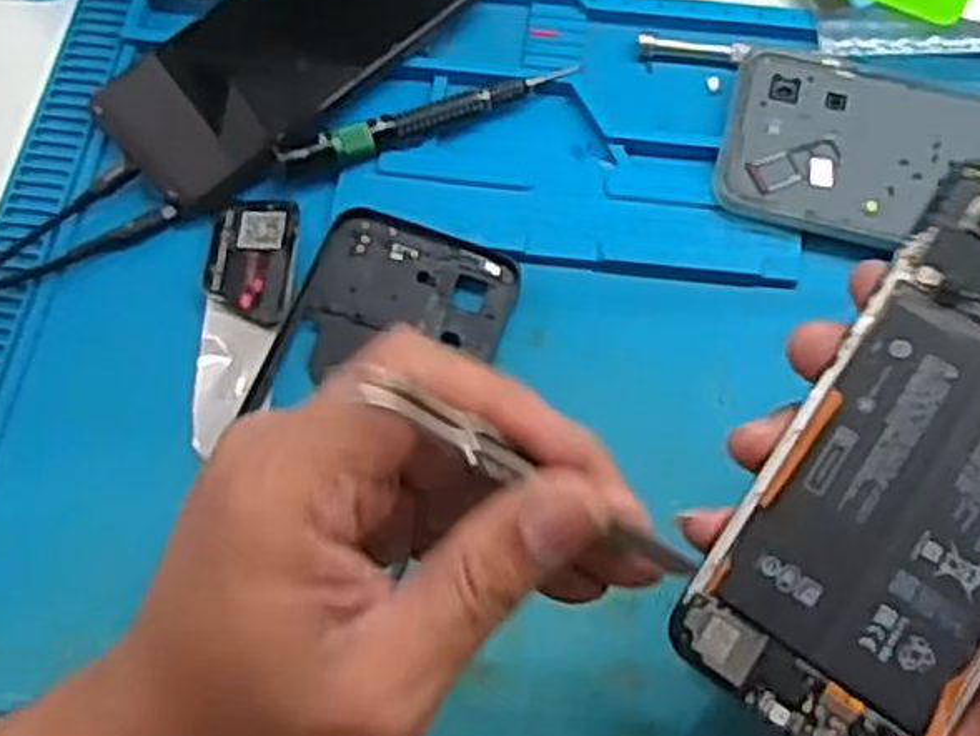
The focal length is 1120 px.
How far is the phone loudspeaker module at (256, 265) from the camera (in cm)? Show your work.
Edges: (260, 200), (260, 328)
True span ≈ 5.2 cm
Span in the image = 328 - 200 = 128 px
Depth = focal length × true span / span in the image = 1120 × 5.2 / 128 = 45.5 cm
